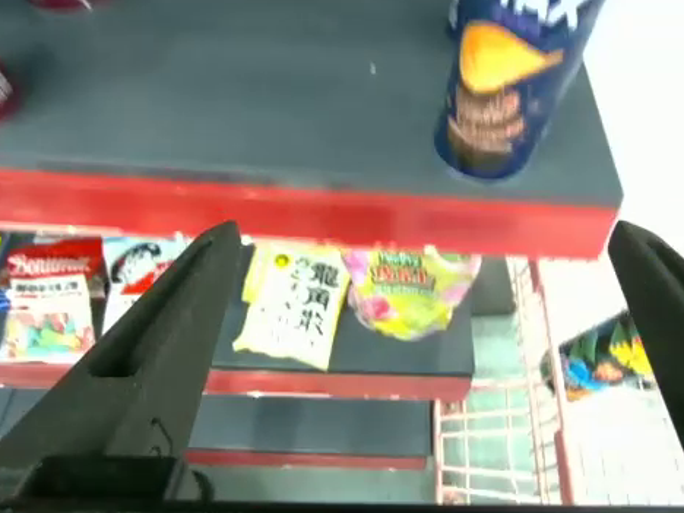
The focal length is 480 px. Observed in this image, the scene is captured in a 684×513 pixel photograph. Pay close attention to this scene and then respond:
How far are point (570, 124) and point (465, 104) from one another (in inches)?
4.48

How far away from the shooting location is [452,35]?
0.385 m

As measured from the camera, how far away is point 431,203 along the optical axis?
0.296 metres

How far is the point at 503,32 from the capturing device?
8.31 inches

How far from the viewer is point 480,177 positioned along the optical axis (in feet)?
0.955

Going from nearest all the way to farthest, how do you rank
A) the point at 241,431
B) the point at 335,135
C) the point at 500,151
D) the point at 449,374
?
the point at 500,151 < the point at 335,135 < the point at 449,374 < the point at 241,431

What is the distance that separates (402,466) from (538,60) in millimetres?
961

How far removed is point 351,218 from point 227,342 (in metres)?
0.434

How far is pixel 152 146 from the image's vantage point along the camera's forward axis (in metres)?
0.310

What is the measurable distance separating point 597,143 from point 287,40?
0.794 ft

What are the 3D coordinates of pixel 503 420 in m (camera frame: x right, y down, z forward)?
(0.374, 0.379, 1.078)

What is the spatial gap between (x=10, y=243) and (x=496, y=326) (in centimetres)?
102.6

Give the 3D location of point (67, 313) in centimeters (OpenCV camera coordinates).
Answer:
(-36.7, 7.7, 68.4)

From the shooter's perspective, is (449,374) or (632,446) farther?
(632,446)

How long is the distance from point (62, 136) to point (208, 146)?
8.8 centimetres

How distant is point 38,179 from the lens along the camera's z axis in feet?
0.991

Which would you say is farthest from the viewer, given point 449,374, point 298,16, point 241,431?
point 241,431

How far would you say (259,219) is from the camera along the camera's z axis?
310mm

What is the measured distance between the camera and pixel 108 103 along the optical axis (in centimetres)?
33.0

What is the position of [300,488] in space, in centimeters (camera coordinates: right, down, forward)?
(-8.6, 49.6, 103.5)

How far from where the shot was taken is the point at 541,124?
0.829 feet

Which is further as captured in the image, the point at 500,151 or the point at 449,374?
the point at 449,374

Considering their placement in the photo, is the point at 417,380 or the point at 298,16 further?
the point at 417,380
